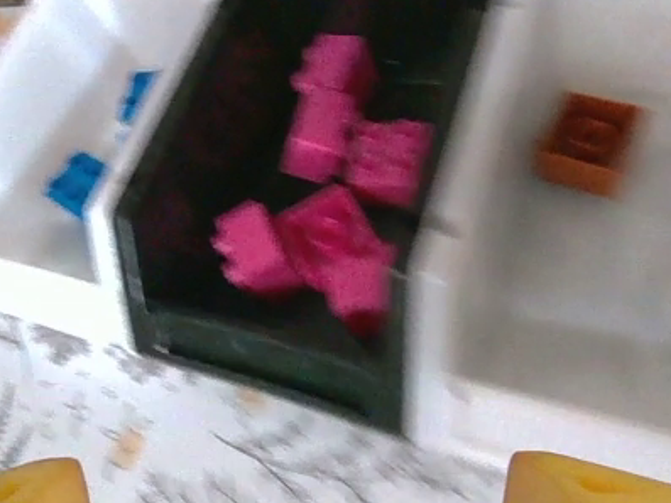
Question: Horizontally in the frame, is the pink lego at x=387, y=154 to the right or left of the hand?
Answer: Right

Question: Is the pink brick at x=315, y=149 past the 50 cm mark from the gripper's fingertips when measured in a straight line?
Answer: No

